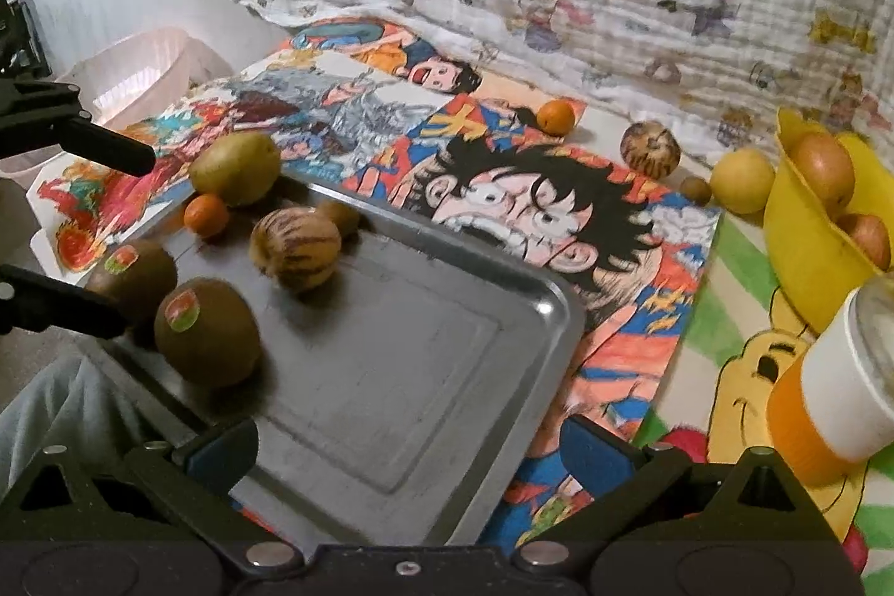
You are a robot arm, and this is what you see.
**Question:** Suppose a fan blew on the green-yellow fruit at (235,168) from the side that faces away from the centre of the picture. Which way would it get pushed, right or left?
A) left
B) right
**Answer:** B)

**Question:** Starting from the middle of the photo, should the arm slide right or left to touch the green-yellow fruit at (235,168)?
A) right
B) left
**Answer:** B)

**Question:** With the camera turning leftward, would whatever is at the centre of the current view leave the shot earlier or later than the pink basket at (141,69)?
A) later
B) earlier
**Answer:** B)

